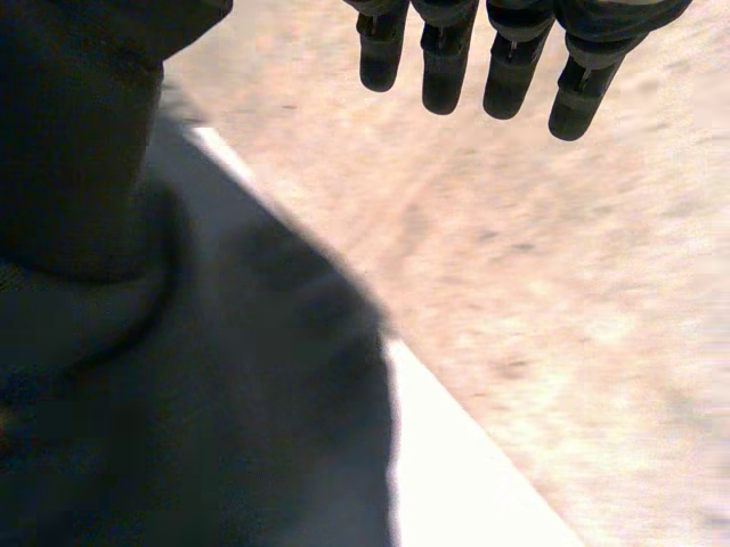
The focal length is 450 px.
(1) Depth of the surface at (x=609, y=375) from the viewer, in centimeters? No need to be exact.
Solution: 42 centimeters
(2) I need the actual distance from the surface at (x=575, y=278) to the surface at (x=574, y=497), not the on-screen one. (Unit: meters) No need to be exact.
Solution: 0.21 meters
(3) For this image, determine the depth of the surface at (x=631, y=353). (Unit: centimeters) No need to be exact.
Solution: 41 centimeters
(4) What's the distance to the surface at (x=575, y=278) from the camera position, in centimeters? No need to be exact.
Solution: 43 centimeters
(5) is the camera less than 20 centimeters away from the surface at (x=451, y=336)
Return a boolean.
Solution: false
